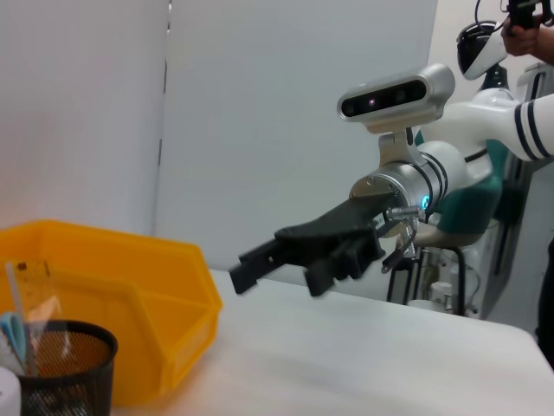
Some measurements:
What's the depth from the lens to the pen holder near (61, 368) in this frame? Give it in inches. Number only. 15.0
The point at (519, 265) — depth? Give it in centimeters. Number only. 192.8
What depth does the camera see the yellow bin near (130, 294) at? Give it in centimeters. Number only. 42.7
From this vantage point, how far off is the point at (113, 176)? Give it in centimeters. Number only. 74.1
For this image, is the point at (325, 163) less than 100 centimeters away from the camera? Yes
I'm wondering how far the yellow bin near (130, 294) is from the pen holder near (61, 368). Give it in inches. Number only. 2.9
